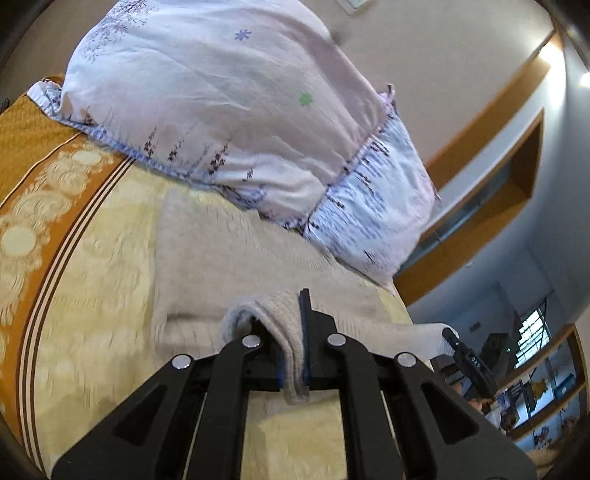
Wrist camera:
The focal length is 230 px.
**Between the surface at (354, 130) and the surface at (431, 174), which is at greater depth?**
The surface at (431, 174) is further.

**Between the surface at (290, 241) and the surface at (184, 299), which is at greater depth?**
The surface at (290, 241) is further.

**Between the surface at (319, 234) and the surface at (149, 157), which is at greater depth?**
The surface at (319, 234) is further.

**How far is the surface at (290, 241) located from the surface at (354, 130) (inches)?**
Around 9.6 inches, point to point.

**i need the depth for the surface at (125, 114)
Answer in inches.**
Looks like 7.5 inches.

